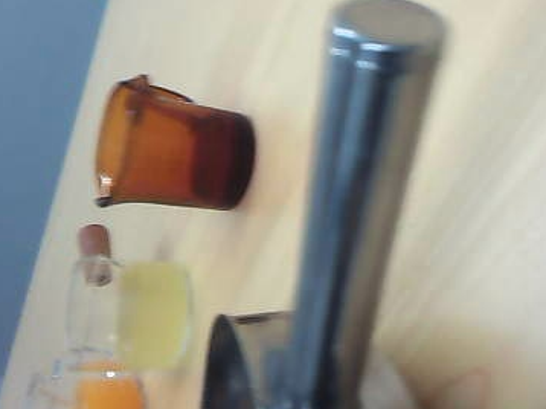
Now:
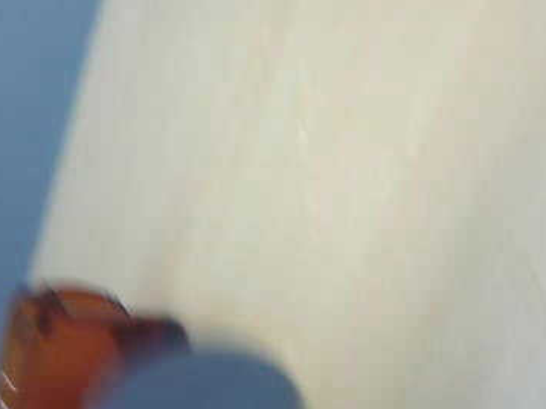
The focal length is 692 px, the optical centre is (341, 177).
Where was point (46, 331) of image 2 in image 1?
[138, 116]
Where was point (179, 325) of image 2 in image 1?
[249, 121]
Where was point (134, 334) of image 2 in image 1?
[214, 125]
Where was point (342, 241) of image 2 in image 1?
hidden
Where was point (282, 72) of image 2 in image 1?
out of view
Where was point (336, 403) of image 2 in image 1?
hidden
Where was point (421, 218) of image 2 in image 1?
[480, 4]
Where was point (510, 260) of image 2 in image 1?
out of view
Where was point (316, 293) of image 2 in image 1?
hidden
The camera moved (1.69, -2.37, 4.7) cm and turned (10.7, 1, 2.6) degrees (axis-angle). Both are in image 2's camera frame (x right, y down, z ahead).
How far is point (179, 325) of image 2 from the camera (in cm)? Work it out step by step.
In image 1: (249, 121)
Lens distortion: small
Corrected for the turn = (249, 121) rotated by (-10.7, -1, -2.6) degrees = (237, 255)
Parallax in y = 255 − 325 = -70 px
Pixels from centre = 255 − 177 = 78 px
Depth = (focal length × move down − pixels from centre × move ahead) ÷ parallax = (692 × (-2.37) − 78 × 4.7) ÷ (-70) = (-1640.04 − 366.6) ÷ (-70) = -2006.64 ÷ (-70) = 28.7 cm
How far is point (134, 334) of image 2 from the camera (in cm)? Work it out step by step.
In image 1: (214, 125)
Lens distortion: small
Corrected for the turn = (214, 125) rotated by (-10.7, -1, -2.6) degrees = (202, 261)
Parallax in y = 261 − 334 = -73 px
Pixels from centre = 261 − 177 = 84 px
Depth = (focal length × move down − pixels from centre × move ahead) ÷ parallax = (692 × (-2.37) − 84 × 4.7) ÷ (-73) = (-1640.04 − 394.8) ÷ (-73) = -2034.84 ÷ (-73) = 27.9 cm
